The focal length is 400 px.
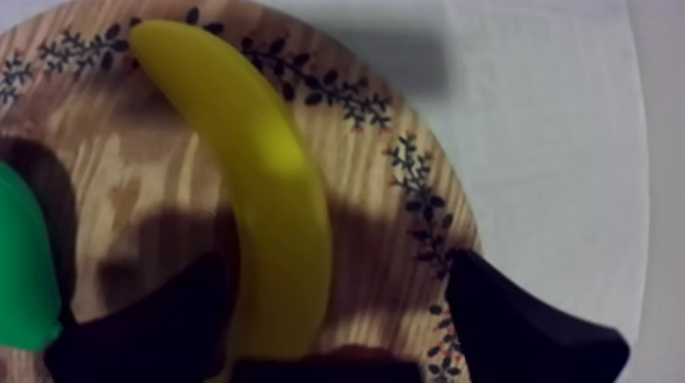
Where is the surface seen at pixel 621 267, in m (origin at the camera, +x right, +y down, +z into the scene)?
(0.204, 0.057, 0.249)

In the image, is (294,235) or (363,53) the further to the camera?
(363,53)

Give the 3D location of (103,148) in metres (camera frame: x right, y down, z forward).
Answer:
(-0.096, -0.017, 0.129)

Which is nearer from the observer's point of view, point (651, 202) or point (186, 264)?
point (186, 264)

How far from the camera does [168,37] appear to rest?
0.110 meters

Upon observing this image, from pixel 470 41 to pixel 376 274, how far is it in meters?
0.124

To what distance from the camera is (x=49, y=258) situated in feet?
0.345

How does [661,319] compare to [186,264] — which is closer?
[186,264]

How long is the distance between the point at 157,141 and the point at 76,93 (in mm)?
39

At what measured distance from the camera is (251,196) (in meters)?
0.121

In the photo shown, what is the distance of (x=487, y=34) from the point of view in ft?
0.619

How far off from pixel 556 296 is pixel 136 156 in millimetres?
243

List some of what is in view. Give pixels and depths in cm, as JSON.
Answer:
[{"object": "banana", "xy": [267, 194], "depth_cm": 12.0}, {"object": "wooden board", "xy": [133, 168], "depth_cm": 13.4}]

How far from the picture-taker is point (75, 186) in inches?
4.99

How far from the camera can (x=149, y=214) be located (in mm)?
138

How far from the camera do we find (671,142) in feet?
0.796

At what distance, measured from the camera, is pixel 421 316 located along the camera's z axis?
173 mm

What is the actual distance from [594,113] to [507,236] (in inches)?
4.35
